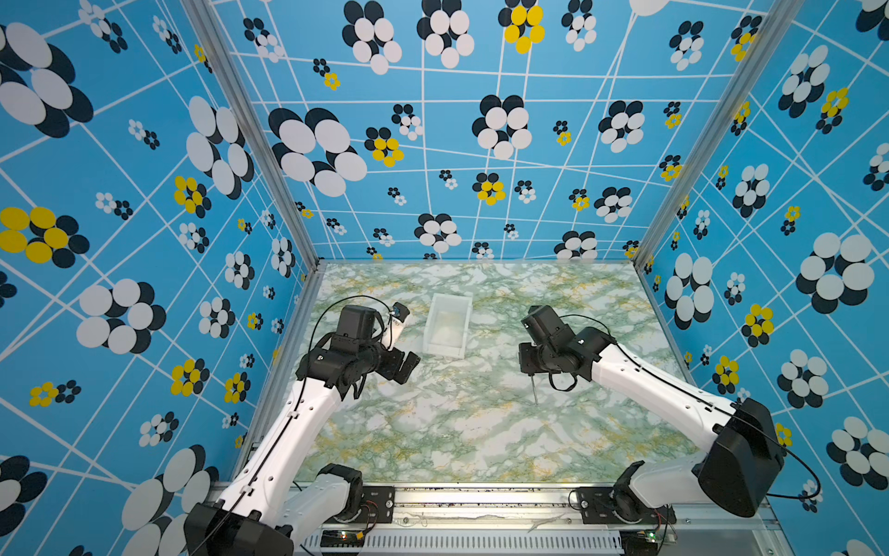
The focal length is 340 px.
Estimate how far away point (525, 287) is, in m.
1.158
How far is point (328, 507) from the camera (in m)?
0.588
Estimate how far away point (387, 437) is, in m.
0.849
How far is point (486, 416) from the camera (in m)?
0.880
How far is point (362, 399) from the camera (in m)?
0.910
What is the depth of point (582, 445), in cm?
83.2
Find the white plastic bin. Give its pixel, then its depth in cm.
(450, 313), 107.8 cm
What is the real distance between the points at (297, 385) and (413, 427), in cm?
43.6
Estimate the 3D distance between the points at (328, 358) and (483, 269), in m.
0.759
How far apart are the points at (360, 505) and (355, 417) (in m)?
0.205
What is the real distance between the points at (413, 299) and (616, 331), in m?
0.641
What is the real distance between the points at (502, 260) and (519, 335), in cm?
35.2
